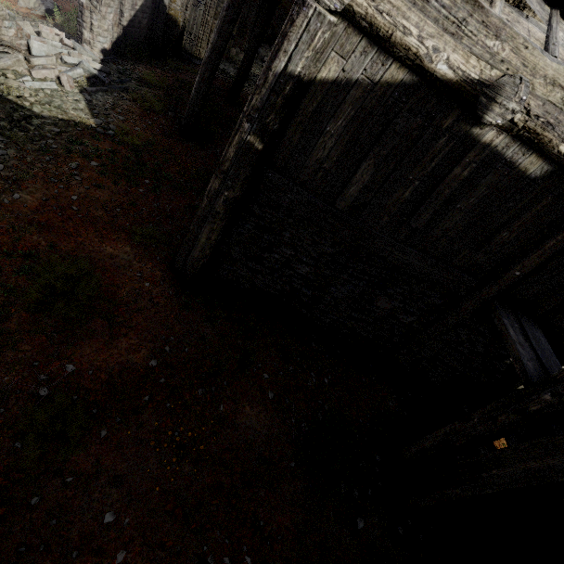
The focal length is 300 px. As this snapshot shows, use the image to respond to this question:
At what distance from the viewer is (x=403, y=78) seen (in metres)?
3.80

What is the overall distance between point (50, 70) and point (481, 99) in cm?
1011

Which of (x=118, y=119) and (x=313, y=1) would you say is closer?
(x=313, y=1)

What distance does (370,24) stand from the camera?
3.47 metres

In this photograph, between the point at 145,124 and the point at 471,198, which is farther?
the point at 145,124

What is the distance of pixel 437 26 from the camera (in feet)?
11.3

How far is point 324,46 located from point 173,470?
19.3 feet

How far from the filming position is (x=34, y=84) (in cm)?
732

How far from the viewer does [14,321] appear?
427 cm

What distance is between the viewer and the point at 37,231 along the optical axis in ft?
17.1

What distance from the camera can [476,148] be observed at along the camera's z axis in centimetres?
417

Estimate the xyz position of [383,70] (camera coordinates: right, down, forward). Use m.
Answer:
(1.31, -2.73, 3.78)

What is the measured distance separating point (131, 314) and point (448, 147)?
5570mm

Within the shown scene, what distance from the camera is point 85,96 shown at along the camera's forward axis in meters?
8.01

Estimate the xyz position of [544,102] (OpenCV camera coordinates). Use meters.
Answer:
(3.32, -2.28, 3.74)

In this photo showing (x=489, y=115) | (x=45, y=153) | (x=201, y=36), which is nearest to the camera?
(x=489, y=115)

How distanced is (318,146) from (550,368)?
16.4ft

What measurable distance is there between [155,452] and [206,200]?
12.4 ft

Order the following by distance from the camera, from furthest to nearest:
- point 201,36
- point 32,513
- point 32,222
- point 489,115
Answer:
point 201,36 > point 32,222 > point 489,115 > point 32,513

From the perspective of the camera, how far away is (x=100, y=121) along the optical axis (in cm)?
766

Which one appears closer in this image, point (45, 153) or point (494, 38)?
point (494, 38)

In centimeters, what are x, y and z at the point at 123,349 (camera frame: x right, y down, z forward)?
(-252, 106, 471)

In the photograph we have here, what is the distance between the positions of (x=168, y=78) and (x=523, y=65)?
1183 cm
